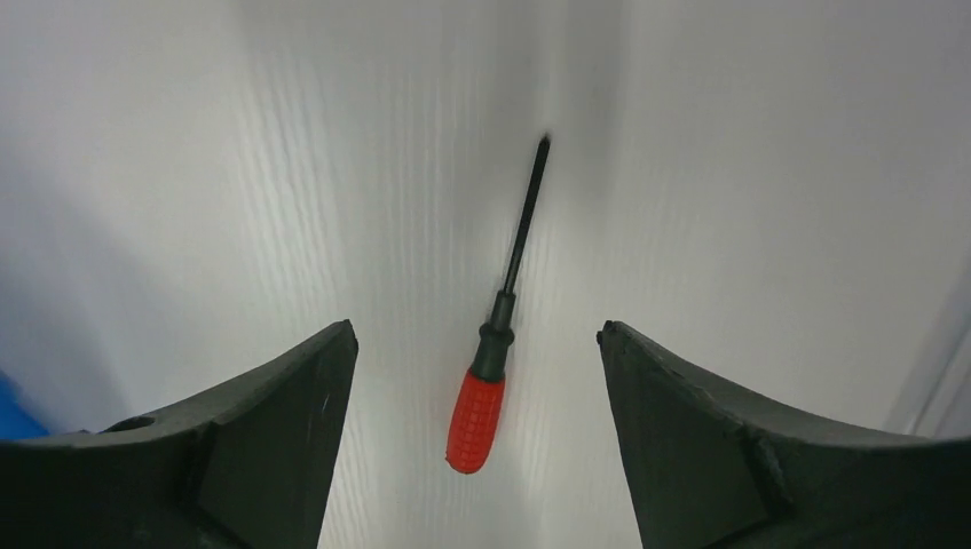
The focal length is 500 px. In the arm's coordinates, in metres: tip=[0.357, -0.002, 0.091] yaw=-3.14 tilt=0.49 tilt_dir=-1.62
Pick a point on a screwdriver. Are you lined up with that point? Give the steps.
Screwdriver: pixel (490, 366)
Going straight down, the gripper lands at: (473, 244)
Error right in the image ≈ 0.008 m
Error up in the image ≈ -0.058 m
Image right, in the arm's axes = (cos(yaw), sin(yaw)) = (cos(-3.14), sin(-3.14)) = (-1.000, -0.002)
Image up, in the arm's axes = (-sin(yaw), cos(yaw)) = (0.002, -1.000)
Move = error right × image right + error up × image up = 0.008 × (-1.000, -0.002) + (-0.058) × (0.002, -1.000) = (-0.008, 0.058) m
Goal = tip + move = (0.357, -0.002) + (-0.008, 0.058) = (0.349, 0.056) m
Length of the move = √((-0.008)² + 0.058²) = 0.059 m
Lined up (within 0.02 m)? 0.059 ≥ 0.02, so no
